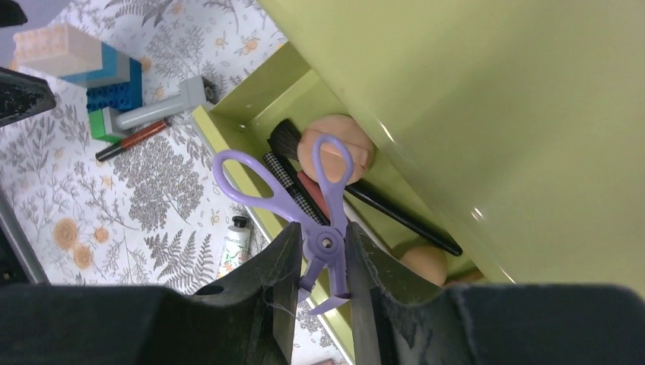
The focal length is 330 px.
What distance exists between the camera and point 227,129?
0.247 metres

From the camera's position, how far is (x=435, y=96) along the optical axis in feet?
0.511

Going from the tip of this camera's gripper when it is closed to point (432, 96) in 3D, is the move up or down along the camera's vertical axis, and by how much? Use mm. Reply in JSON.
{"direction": "up", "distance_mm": 61}

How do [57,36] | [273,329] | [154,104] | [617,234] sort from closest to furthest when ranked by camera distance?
[273,329] < [617,234] < [57,36] < [154,104]

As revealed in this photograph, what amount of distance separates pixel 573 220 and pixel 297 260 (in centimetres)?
11.8

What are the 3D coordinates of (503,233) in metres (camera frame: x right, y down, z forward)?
(0.081, 0.022, 0.149)

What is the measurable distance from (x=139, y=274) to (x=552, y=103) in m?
0.436

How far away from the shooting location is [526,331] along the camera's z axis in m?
0.031

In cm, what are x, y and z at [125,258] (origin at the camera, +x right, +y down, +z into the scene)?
(-24.7, 8.9, 40.1)

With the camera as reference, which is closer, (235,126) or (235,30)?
(235,126)

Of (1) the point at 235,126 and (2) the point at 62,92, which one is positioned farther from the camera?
(2) the point at 62,92

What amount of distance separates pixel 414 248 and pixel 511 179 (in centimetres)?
10.7

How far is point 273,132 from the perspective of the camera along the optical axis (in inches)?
10.67

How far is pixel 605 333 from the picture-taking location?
31 mm

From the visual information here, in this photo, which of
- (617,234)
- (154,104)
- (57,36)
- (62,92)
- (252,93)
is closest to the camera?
(617,234)

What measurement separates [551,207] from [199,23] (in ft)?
1.363

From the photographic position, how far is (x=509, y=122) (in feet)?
0.476

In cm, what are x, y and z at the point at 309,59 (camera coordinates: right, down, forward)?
(-0.9, -7.0, 18.2)

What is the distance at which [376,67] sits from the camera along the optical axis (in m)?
0.164

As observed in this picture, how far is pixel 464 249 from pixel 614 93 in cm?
8.9

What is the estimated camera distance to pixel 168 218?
15.40 inches

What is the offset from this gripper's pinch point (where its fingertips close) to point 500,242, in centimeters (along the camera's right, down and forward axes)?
(8.1, 0.8, 0.0)

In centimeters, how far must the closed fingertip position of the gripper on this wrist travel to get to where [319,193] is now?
11.7

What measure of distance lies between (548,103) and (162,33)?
432 millimetres

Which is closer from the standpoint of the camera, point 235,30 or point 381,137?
point 381,137

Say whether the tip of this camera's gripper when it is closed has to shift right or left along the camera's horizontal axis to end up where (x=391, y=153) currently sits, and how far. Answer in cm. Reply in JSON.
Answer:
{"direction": "right", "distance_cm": 3.4}

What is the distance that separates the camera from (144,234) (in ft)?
1.302
